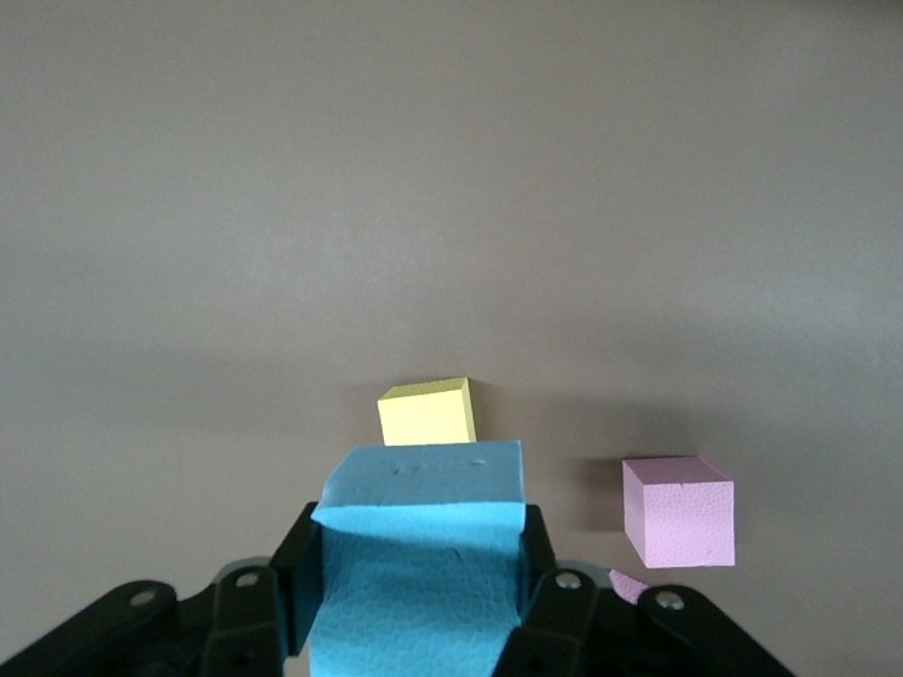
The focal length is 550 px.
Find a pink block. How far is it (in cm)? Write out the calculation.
Pixel: (679, 499)
Edge pixels: (677, 457), (681, 565)
Apparent size = sqrt((681 - 677)^2 + (565 - 457)^2) = 108 px
Real size: about 8.0 cm
Distance from the camera = focal length * real size / apparent size = 550 * 8.0 / 108 = 40.7 cm
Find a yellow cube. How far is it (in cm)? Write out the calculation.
Pixel: (421, 412)
Edge pixels: (381, 421), (471, 409)
Apparent size = sqrt((471 - 381)^2 + (421 - 409)^2) = 91 px
Real size: about 6.4 cm
Distance from the camera = focal length * real size / apparent size = 550 * 6.4 / 91 = 38.7 cm
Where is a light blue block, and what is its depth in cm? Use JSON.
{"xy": [421, 522], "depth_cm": 14.0}
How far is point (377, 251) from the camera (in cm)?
43.7
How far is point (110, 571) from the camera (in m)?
0.483
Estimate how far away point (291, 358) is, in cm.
45.1
